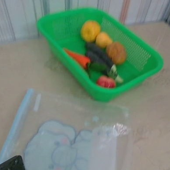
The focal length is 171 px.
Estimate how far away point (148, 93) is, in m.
0.552
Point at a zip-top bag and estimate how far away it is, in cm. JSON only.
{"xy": [74, 152], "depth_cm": 39.9}
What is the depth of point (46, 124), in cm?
43.0
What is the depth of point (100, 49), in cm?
58.2
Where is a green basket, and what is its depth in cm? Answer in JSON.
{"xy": [109, 94], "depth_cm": 40.4}
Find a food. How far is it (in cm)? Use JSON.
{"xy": [116, 52], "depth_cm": 56.4}
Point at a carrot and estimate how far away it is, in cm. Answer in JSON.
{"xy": [78, 57], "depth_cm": 54.3}
